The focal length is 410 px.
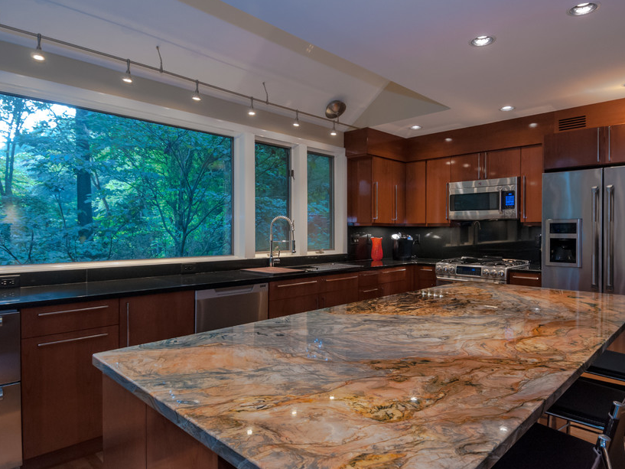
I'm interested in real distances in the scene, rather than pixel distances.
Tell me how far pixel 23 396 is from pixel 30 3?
2.20m

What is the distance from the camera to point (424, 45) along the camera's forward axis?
2495 mm

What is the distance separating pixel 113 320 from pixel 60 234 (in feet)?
2.99

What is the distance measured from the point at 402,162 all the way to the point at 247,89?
230 cm

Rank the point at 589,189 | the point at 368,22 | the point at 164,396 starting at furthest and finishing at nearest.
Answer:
the point at 589,189 > the point at 368,22 > the point at 164,396

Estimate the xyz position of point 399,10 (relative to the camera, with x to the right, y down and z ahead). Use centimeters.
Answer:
(46, -117, 210)

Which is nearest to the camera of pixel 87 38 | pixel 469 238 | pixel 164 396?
pixel 164 396

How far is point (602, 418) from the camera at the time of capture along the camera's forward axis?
141 cm

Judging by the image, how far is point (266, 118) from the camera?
13.2 feet

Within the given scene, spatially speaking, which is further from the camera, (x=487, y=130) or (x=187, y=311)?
(x=487, y=130)

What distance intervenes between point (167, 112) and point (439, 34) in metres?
2.16

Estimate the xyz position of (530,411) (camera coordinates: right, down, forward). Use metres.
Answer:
(0.47, 0.38, 0.86)

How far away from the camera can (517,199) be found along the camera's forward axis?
4.12 meters

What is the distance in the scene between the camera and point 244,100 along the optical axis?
3754mm

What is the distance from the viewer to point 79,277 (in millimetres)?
2890

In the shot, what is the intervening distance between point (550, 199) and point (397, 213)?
185 centimetres

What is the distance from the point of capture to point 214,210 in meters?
3.83

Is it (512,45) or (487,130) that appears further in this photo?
(487,130)

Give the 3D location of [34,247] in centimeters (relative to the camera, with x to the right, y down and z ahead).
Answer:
(-185, 9, 283)

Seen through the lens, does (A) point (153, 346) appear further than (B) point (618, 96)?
No

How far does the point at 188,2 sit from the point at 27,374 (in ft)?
7.69

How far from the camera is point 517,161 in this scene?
13.6 feet

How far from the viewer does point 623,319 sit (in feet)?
5.77
